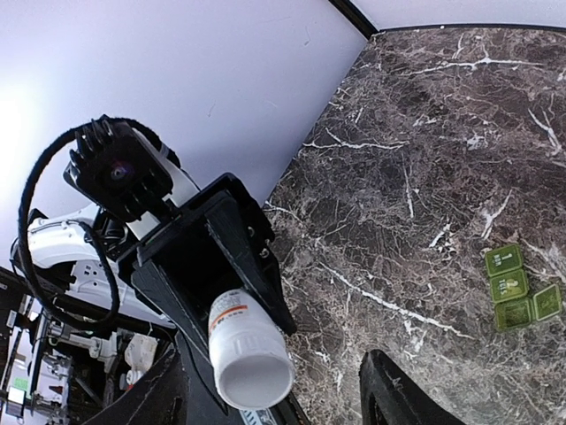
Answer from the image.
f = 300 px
Input: At what distance from the camera does pixel (241,351) appear? Use cm. Digits only.
Output: 9.9
Input: Along the viewing direction, how far away is pixel (428,223)? Use cm. Digits only.
Output: 36.8
Input: What's the length of the vector from pixel (181,377) to pixel (270,233)? Use cm. Digits only.
Output: 13.6
